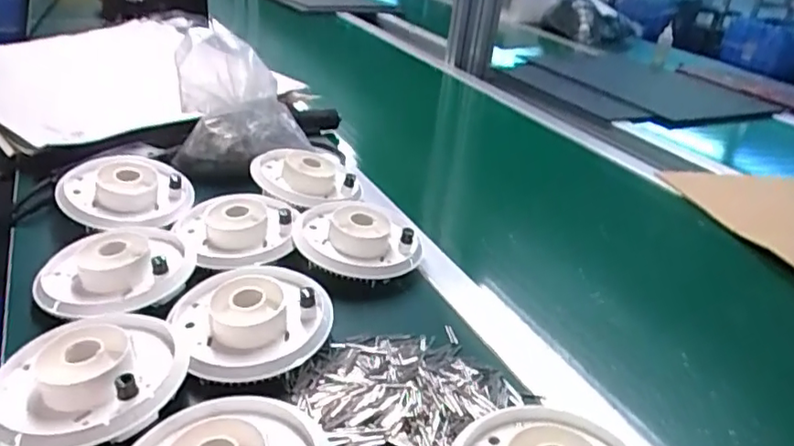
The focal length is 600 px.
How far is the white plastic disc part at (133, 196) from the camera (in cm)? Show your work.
Endpoints: (54, 195), (195, 191)
Physical span ≈ 14.2 cm
Span in pixels = √((195 - 54)² + (195 - 191)²) = 141 px
Depth = focal length × physical span / span in pixels = 600 × 14.2 / 141 = 60.4 cm
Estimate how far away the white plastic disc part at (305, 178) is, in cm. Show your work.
Endpoints: (252, 178), (357, 178)
Physical span ≈ 11.7 cm
Span in pixels = 357 - 252 = 105 px
Depth = focal length × physical span / span in pixels = 600 × 11.7 / 105 = 66.9 cm
